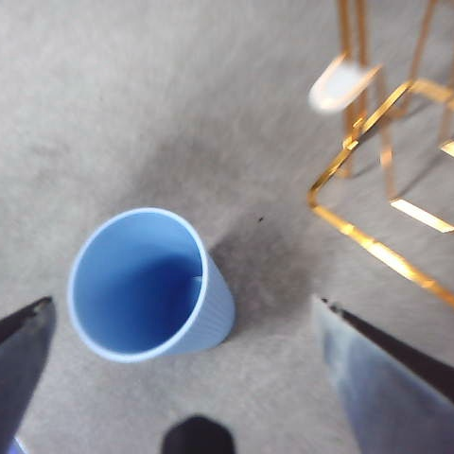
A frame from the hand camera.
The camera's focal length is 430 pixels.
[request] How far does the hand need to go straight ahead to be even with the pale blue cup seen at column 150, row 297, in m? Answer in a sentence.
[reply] The gripper's remaining advance to be level with the pale blue cup seen at column 150, row 297 is 0.15 meters.
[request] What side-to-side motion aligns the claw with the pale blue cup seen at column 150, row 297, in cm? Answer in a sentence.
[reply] To line the gripper up with the pale blue cup seen at column 150, row 297, it needs to move 3 centimeters to the left.
